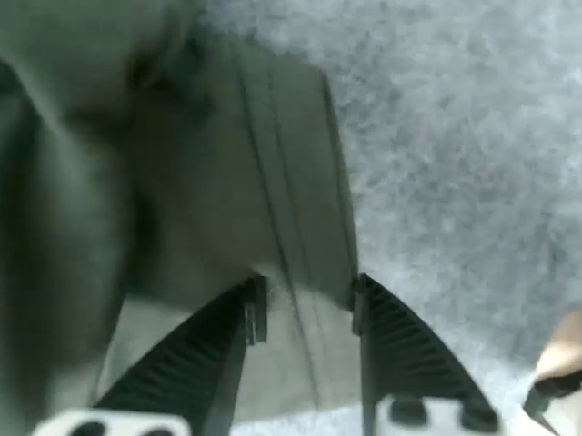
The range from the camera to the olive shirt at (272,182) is 4.1 in.
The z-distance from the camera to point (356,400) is 5.5 in.
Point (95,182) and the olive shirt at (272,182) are 1.6 in apart.
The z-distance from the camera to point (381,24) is 3.8 in.
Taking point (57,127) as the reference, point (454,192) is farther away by 1.4 in.
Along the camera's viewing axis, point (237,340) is 4.2 in out.
